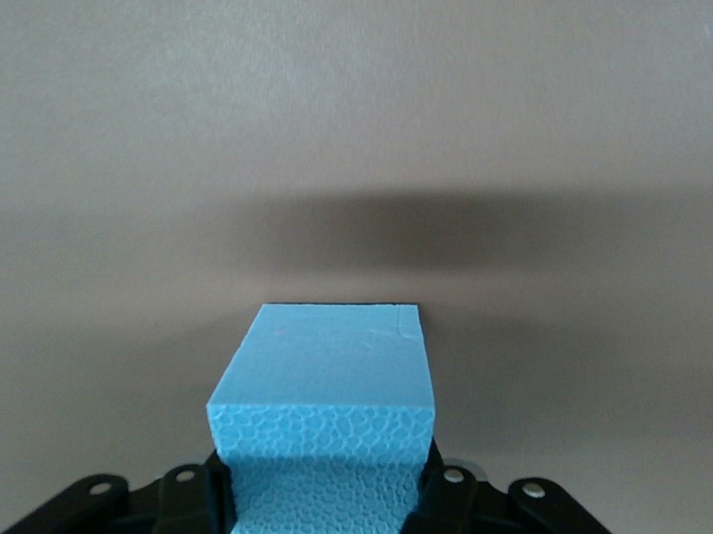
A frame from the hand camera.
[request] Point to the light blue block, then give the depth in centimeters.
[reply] [330, 367], 13 centimetres
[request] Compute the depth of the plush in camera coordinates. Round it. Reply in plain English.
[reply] I don't see any plush in this image.
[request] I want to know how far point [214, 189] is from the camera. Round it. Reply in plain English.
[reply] Roughly 15 centimetres from the viewpoint.
